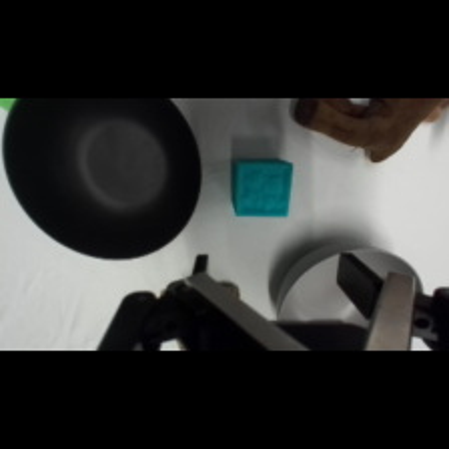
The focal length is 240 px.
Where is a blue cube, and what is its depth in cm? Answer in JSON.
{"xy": [259, 187], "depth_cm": 24.9}
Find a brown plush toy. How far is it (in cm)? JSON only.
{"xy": [381, 129], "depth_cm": 24.3}
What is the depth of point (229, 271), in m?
0.331
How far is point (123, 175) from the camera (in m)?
0.282
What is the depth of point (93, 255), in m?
0.249
